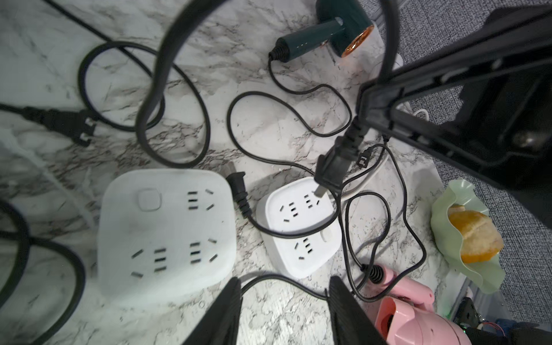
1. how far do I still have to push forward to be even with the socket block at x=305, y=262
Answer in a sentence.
The along-axis distance from the fingertips to the socket block at x=305, y=262 works out to 3.3 inches.
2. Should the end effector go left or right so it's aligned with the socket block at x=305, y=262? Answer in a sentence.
The socket block at x=305, y=262 is positioned to the gripper's right.
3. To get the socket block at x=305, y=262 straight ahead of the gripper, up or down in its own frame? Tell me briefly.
Shift down.
